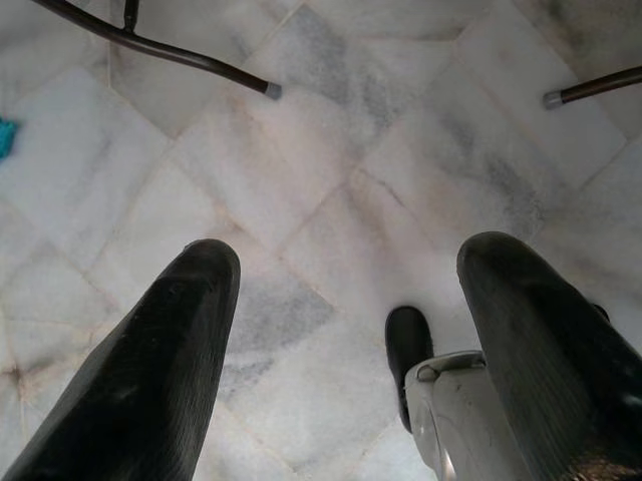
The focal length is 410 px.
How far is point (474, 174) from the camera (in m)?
0.65
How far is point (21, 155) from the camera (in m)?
0.74
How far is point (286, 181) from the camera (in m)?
0.68
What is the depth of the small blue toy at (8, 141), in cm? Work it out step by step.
True span ≈ 5.9 cm
Edge pixels: (8, 121), (8, 154)
Span in pixels = 154 - 121 = 33 px
Depth = focal length · true span / span in pixels = 410 · 5.9 / 33 = 73.3 cm
